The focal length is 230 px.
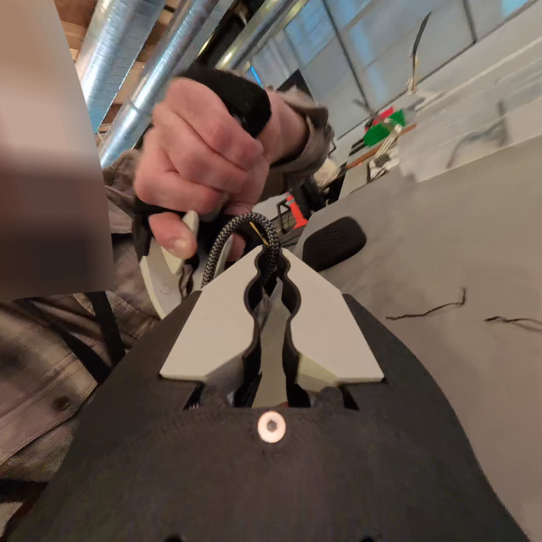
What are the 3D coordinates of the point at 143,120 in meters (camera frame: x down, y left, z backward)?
(-2.360, 1.989, -3.557)

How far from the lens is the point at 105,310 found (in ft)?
0.848

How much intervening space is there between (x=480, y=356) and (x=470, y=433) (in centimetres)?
5.5

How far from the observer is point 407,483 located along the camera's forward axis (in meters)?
0.042

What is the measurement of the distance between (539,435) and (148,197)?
0.830ft

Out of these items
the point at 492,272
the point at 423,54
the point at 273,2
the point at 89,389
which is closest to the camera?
the point at 492,272

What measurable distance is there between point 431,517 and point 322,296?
2.48 inches

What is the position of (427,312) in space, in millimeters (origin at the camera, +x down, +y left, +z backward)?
(40, -150, -218)

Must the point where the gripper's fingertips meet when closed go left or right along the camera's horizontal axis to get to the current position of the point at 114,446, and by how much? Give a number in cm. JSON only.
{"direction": "left", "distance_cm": 3.5}

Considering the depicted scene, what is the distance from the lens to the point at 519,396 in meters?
0.136

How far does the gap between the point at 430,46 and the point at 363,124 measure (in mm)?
1298

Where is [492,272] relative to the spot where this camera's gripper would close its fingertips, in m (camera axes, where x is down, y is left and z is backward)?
(0.016, -0.206, -0.059)

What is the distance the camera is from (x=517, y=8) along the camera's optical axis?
314.3 cm

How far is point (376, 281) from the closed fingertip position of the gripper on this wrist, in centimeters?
20.4

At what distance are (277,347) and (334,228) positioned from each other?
0.300m

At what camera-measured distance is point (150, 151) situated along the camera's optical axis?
0.476ft

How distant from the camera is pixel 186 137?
13.1 cm

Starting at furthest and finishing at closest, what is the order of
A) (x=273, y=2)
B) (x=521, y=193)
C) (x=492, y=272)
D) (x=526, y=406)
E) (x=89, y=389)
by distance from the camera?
(x=273, y=2) > (x=521, y=193) > (x=89, y=389) > (x=492, y=272) > (x=526, y=406)

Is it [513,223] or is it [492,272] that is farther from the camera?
[513,223]

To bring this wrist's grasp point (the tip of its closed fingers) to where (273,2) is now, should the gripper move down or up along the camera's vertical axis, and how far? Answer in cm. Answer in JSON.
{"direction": "up", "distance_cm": 389.6}

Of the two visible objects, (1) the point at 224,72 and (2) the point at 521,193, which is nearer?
(1) the point at 224,72

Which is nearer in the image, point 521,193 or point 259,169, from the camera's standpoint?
point 259,169

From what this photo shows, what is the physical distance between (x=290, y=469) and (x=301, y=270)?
0.077 meters

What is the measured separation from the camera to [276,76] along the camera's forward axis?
415.5cm

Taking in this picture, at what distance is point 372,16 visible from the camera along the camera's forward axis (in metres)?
3.610

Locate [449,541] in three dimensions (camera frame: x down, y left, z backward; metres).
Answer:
(0.043, -0.029, -0.036)

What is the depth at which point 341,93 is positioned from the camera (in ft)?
13.926
